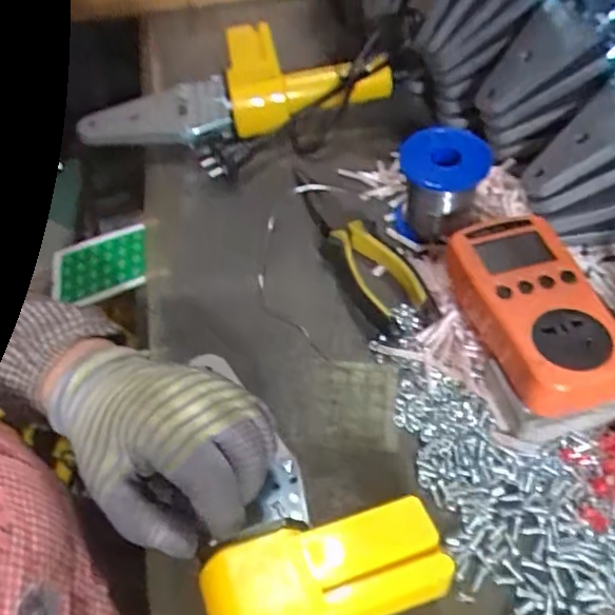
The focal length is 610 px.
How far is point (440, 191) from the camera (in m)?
0.414
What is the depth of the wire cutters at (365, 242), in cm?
45.3
